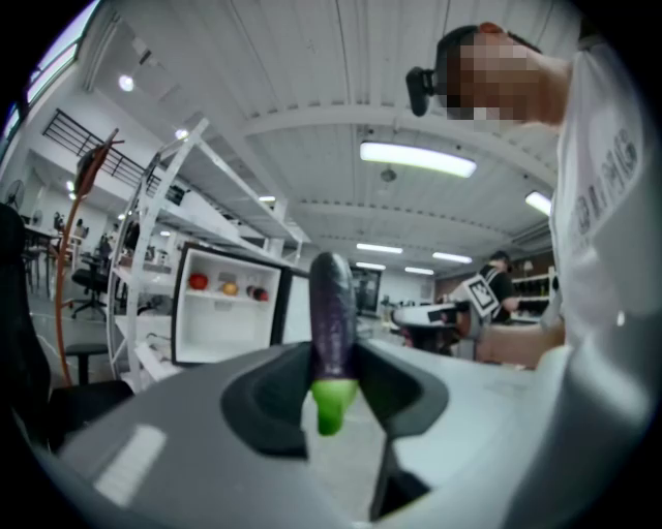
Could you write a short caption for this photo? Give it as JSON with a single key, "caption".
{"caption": "A gripper holds up an item of produce in a bright, busy workshop."}
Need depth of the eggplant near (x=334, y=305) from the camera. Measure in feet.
0.3
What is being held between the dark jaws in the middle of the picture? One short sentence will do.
It is a purple eggplant with a green stem end.
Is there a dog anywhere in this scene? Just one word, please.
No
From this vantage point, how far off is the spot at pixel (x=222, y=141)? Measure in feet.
7.2
